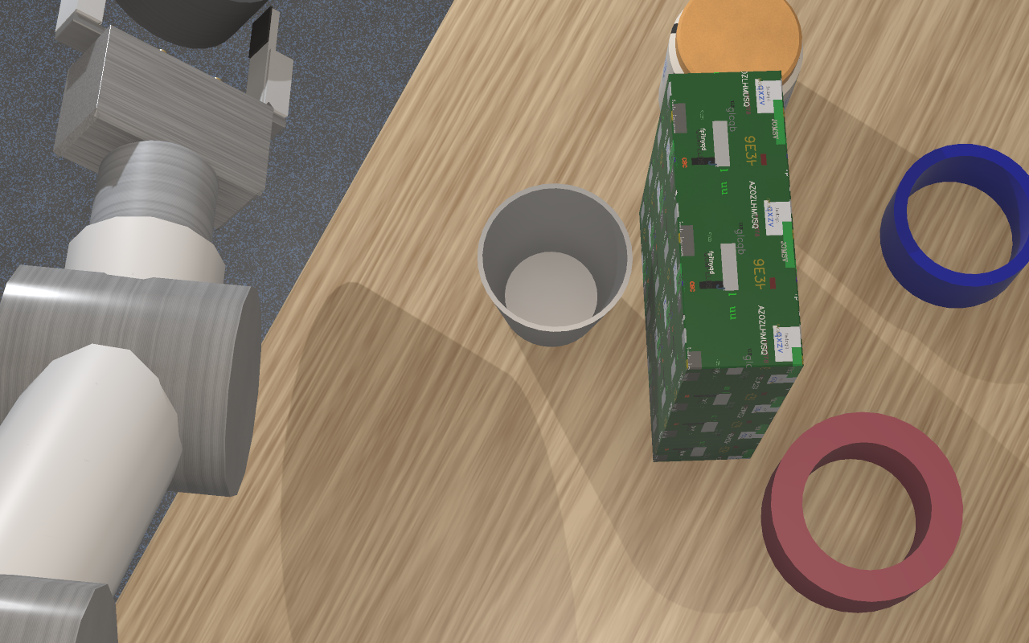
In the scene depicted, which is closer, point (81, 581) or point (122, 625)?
point (81, 581)

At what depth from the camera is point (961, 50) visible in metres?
1.37

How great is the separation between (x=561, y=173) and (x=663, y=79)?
0.293 ft

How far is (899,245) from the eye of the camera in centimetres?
128.4

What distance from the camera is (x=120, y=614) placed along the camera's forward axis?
1262mm

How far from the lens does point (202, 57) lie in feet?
7.41

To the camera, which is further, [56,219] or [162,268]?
[56,219]

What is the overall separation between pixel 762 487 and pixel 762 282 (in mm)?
240

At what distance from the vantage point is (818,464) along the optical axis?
1.27 m

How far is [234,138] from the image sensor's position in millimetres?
1103

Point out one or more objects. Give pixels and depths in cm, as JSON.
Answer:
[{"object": "cup", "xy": [554, 262], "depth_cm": 132.0}]

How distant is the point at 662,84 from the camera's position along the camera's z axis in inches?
52.01

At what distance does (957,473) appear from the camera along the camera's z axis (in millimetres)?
1290

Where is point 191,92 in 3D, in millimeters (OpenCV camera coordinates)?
(-168, -120, 1099)

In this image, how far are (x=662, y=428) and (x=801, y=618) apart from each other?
5.99 inches

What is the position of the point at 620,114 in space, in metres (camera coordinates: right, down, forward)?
(0.068, -0.133, 1.351)

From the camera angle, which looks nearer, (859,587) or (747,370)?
(747,370)

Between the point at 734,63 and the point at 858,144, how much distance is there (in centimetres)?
14.1
